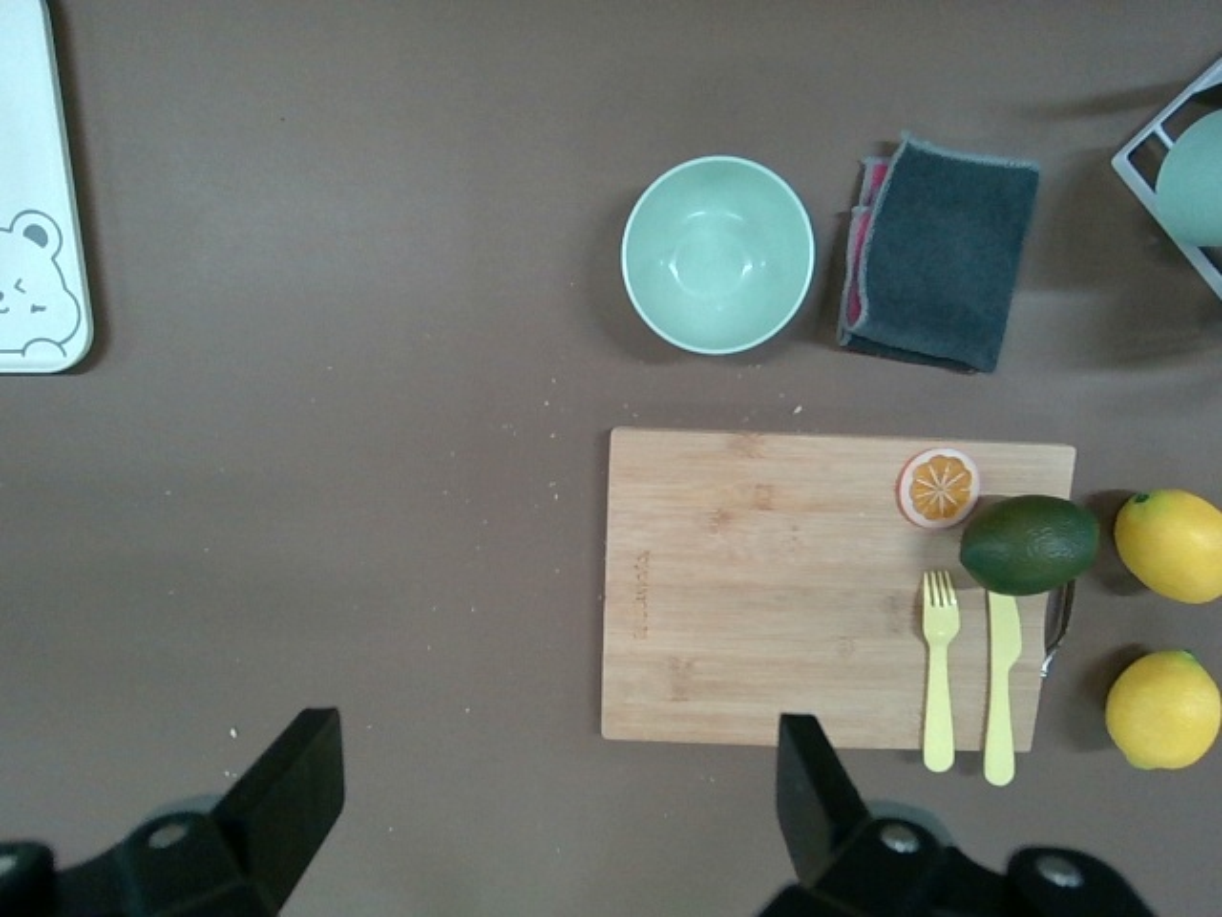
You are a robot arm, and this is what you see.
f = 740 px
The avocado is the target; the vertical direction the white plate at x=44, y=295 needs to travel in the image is down.
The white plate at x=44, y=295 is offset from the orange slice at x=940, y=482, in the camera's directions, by 63.2 cm left, 13.2 cm up and 0.3 cm forward.
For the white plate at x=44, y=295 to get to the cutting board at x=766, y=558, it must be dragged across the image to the right.
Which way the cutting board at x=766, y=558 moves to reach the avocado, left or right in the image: right.
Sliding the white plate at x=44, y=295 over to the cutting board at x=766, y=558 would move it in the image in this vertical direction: down.
